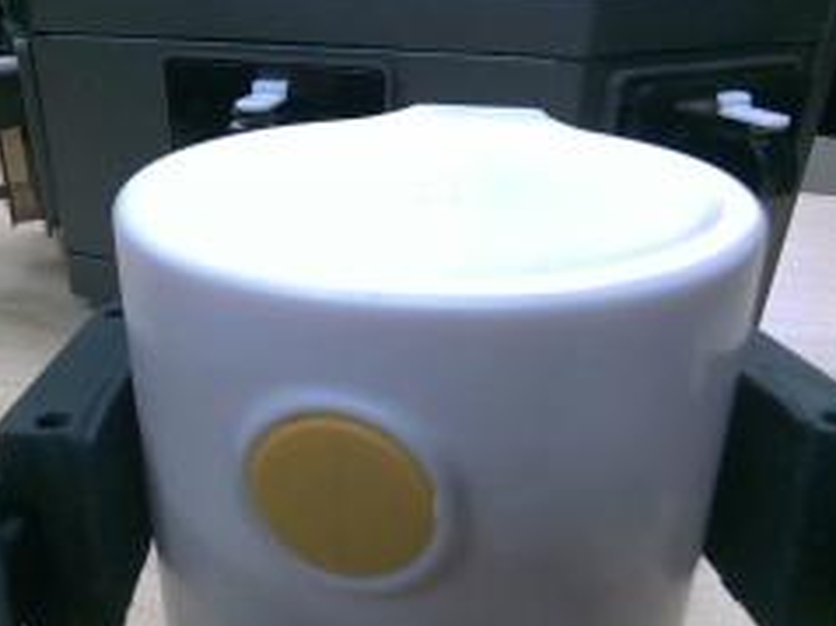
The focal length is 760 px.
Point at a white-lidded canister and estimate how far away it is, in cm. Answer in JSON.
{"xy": [438, 285], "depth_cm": 5.6}
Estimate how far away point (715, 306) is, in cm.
6.2
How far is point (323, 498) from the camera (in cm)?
6.2
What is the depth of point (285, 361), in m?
0.059
